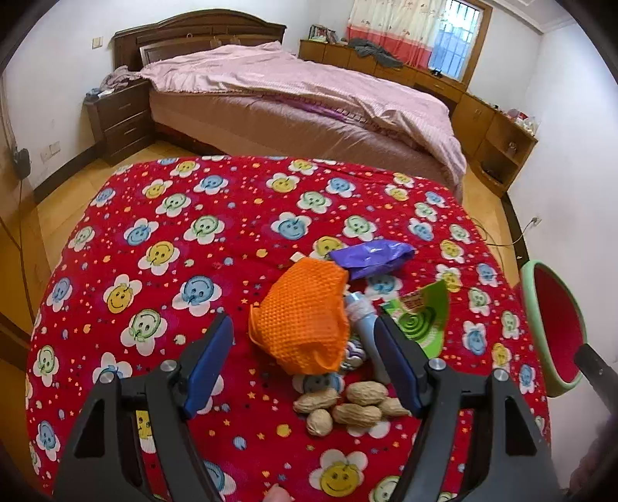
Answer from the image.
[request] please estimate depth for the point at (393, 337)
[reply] About 3.7 inches from the camera.
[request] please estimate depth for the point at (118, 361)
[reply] About 4.8 inches from the camera.
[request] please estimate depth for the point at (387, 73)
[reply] About 87.3 inches from the camera.
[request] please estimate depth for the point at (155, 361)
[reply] About 5.2 inches from the camera.
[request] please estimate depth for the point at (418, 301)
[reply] About 7.4 inches from the camera.
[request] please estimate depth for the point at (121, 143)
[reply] About 43.5 inches from the camera.
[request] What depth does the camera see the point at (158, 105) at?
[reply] The camera is 43.0 inches from the point at (158, 105).
